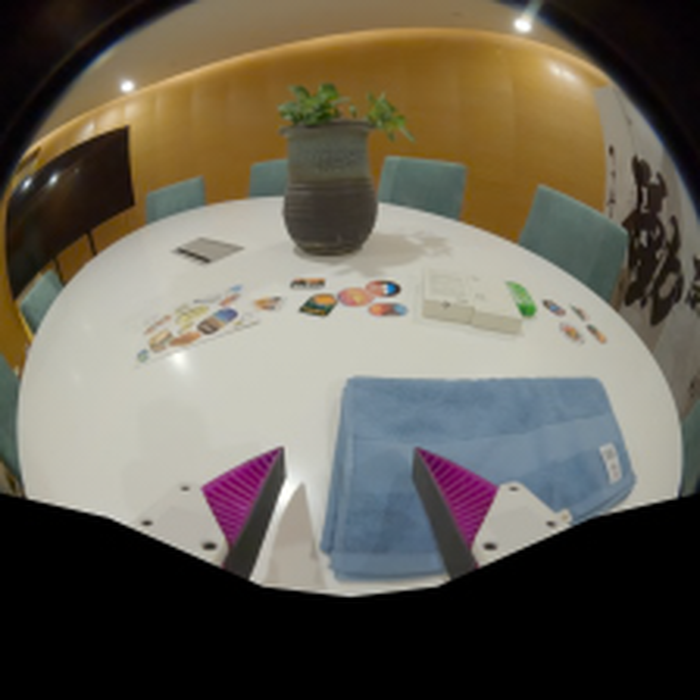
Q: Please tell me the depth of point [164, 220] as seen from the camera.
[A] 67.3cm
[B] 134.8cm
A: [B]
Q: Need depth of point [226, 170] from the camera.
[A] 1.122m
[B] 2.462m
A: [B]
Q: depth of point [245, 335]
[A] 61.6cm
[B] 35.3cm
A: [B]
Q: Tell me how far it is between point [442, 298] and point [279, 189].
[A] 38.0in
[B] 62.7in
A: [B]
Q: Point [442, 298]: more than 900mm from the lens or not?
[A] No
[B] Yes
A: [A]
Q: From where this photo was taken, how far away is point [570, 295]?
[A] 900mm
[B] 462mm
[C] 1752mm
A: [B]
